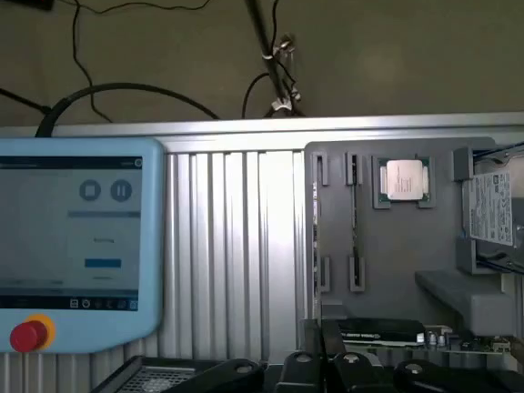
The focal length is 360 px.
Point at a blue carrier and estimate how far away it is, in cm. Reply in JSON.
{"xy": [514, 212], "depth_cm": 28.4}
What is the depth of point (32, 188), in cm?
38.7
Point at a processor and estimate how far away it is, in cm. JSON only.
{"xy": [404, 180], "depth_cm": 37.6}
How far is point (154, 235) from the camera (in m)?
0.38
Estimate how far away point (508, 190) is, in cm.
29.2
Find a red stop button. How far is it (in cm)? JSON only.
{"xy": [29, 336], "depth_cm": 35.4}
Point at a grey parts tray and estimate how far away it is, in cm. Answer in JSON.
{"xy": [400, 264], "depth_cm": 38.8}
